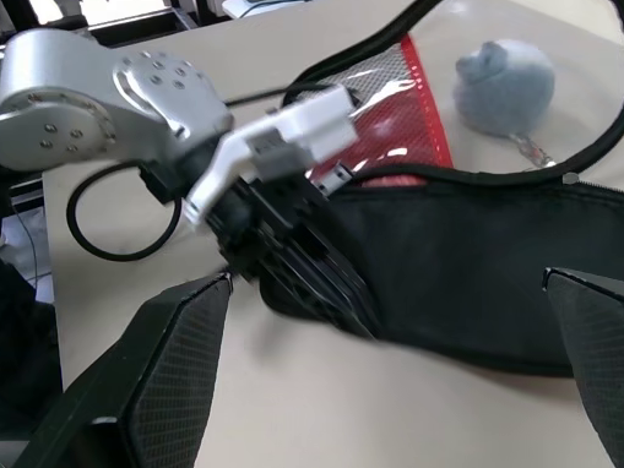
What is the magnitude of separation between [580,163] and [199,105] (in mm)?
245

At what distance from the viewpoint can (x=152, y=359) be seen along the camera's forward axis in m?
0.069

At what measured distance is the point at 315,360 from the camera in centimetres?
26.8

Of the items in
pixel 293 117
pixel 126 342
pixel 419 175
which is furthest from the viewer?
pixel 419 175

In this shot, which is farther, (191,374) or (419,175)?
(419,175)

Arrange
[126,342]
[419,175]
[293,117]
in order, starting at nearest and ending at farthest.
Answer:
[126,342] → [293,117] → [419,175]

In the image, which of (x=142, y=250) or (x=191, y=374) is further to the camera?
(x=142, y=250)

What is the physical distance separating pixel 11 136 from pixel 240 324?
0.156 m

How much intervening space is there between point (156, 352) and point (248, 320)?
0.750 feet

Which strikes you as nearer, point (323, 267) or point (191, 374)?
point (191, 374)

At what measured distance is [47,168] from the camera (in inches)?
10.64

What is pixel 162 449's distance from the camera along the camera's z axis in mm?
69

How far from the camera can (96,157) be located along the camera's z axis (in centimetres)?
27.0

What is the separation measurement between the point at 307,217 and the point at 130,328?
0.186m

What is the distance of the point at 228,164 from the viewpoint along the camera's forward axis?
240 millimetres

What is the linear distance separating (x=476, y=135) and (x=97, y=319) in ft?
1.043

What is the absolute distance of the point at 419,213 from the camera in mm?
321

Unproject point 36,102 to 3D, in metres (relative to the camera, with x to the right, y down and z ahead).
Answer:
(-0.133, -0.063, 0.238)

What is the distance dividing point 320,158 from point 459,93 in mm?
211

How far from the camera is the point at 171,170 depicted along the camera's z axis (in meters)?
0.275

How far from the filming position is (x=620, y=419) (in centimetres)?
7.4

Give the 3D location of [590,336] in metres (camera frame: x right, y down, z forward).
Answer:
(0.051, 0.019, 0.085)

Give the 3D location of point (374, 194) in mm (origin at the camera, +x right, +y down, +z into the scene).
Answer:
(44, -28, 340)
